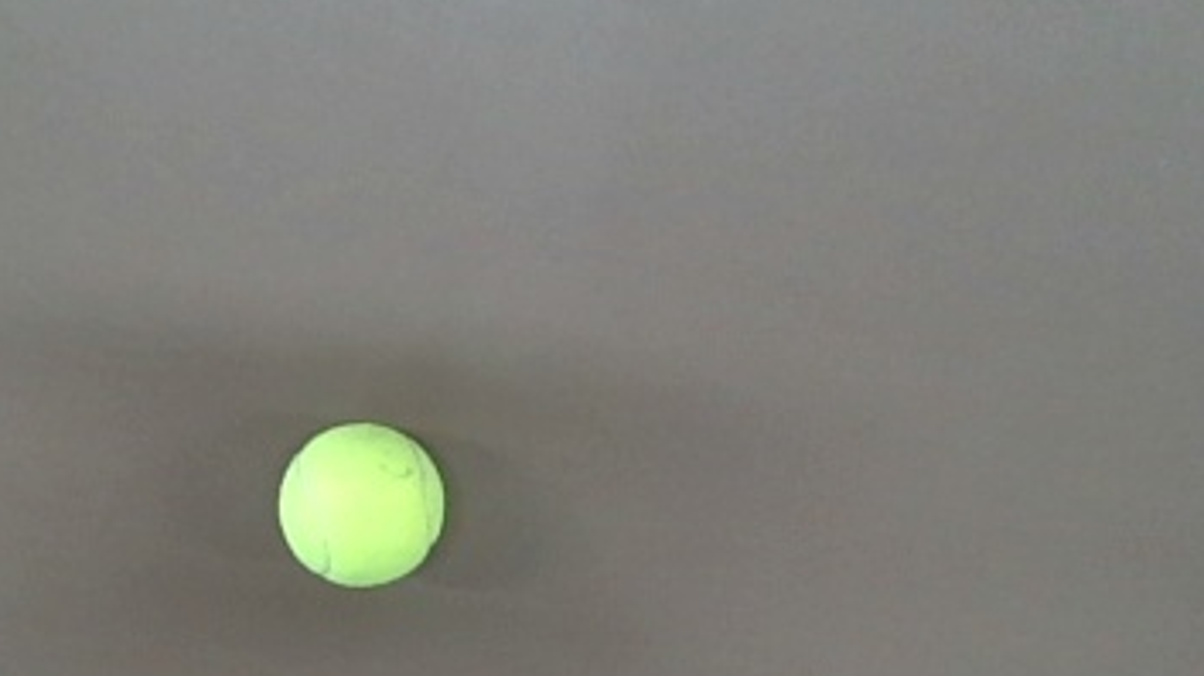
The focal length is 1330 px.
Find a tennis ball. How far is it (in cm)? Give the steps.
Pixel: (363, 500)
Edges: (277, 505), (445, 505)
Apparent span = 445 - 277 = 168 px
Physical span ≈ 6.8 cm
Depth = focal length · physical span / apparent span = 1330 · 6.8 / 168 = 53.8 cm
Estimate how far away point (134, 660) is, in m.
0.59
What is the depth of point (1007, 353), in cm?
54.4
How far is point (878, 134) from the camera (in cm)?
51.8
